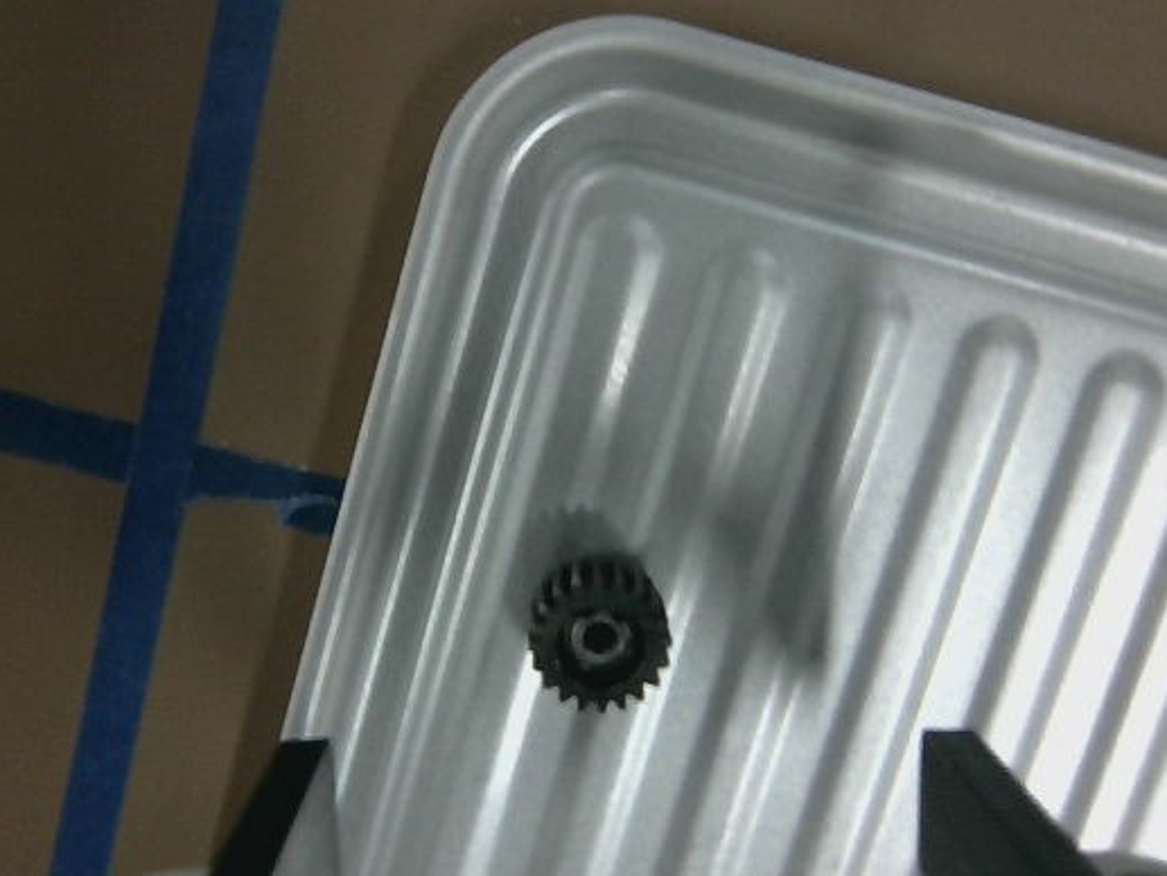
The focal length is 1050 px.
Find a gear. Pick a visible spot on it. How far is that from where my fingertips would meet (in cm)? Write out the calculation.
Where the fingertips would meet: pixel (621, 766), depth: about 16.0 cm
Gear: pixel (597, 612), depth: about 15.9 cm
Forward = object depth - fingertip depth = 15.9 - 16.0 = -0.1 cm
Right of the fingertips: about -0.4 cm
Down from the fingertips: about -2.4 cm
Straight-line distance = sqrt(forward^2 + right^2 + down^2) = sqrt((-0.1)^2 + (-0.4)^2 + (-2.4)^2) = 2.4 cm
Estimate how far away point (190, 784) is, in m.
0.176
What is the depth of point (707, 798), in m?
0.172
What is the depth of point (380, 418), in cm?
16.5
